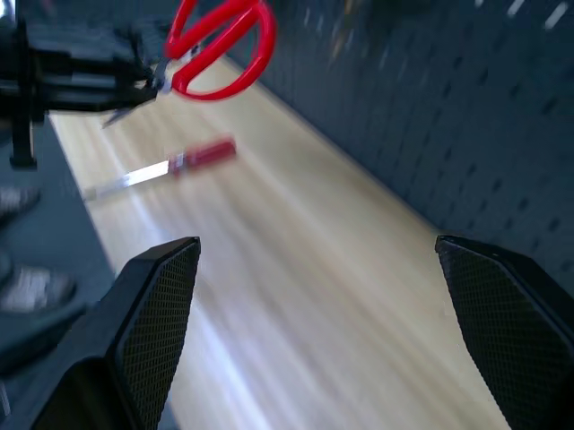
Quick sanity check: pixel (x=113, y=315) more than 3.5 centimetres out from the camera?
yes
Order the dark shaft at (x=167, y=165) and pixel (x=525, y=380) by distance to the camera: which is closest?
pixel (x=525, y=380)
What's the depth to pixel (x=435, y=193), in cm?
37.1
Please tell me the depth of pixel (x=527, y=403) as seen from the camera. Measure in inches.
2.6
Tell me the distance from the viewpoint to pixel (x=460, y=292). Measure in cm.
9.1
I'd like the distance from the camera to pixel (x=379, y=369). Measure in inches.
11.4
